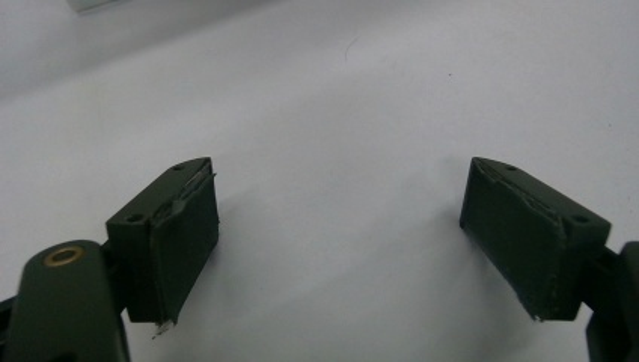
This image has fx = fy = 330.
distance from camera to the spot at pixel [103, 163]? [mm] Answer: 119mm.
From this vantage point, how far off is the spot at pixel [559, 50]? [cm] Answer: 13.9cm.
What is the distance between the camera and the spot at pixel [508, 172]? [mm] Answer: 85mm.
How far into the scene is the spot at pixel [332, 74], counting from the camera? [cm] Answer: 13.5cm.
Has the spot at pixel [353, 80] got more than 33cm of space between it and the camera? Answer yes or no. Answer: No.
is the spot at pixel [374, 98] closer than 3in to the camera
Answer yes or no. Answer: No.
